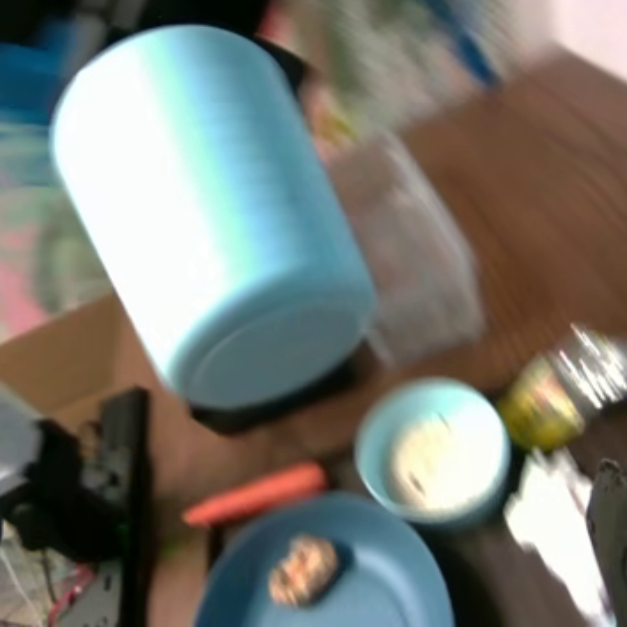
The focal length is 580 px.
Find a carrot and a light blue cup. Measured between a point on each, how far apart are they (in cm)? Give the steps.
Carrot: at (296, 482), depth ≈ 51.3 cm
Light blue cup: at (431, 397), depth ≈ 50.3 cm
Difference in the image plane ≈ 14.1 cm
Depth difference = 51.3 - 50.3 = 1.0 cm
Straight-line distance = √(difference in the image plane² + depth difference²) = √(14.1² + 1.0²) = 14.1 cm
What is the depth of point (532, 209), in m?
0.67
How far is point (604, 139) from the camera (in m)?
0.70
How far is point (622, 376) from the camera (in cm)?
43.6
